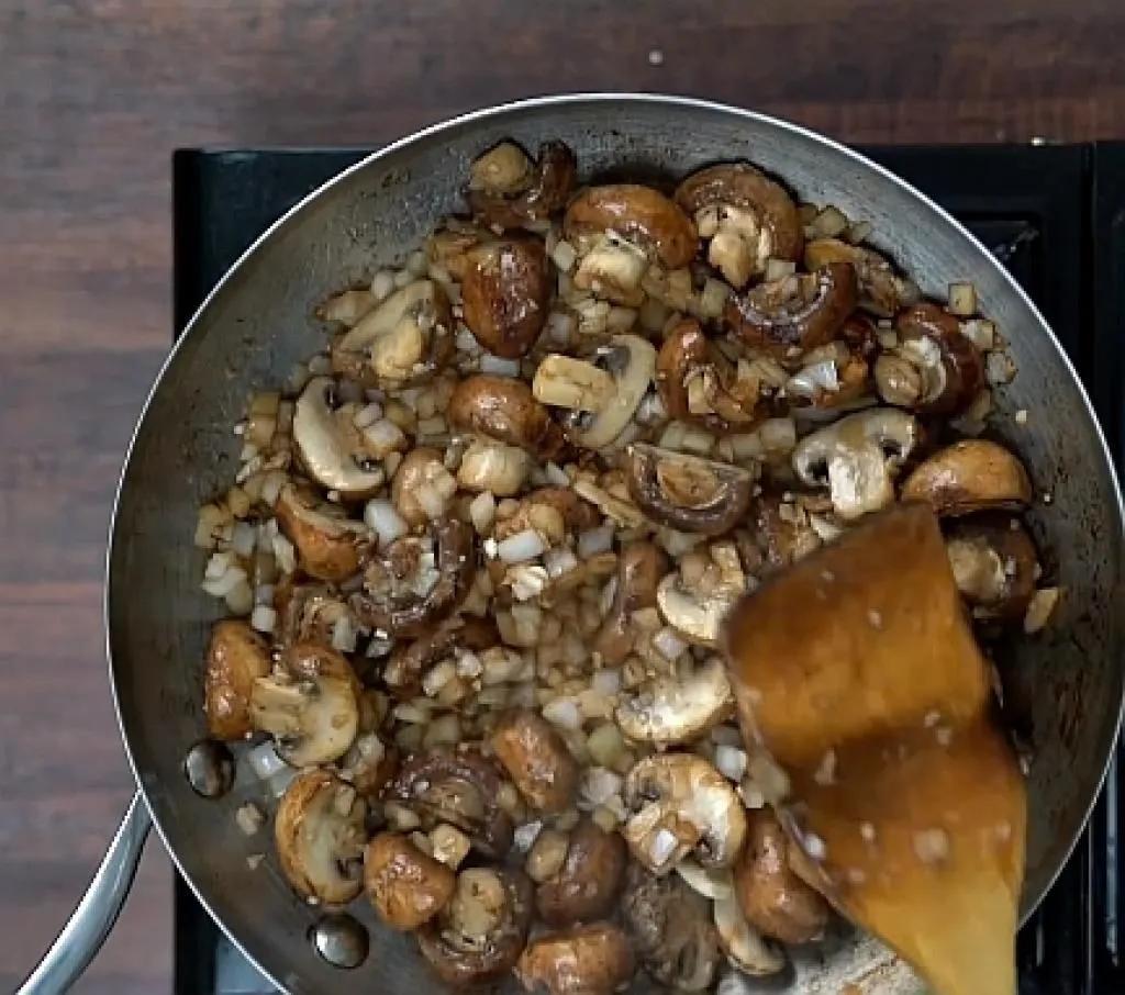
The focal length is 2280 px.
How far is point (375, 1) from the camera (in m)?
0.708
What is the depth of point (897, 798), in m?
0.596
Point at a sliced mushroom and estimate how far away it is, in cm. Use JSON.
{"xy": [321, 837], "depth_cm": 66.2}
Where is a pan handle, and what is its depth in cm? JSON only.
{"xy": [92, 908], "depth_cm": 61.4}
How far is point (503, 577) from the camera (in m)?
0.664
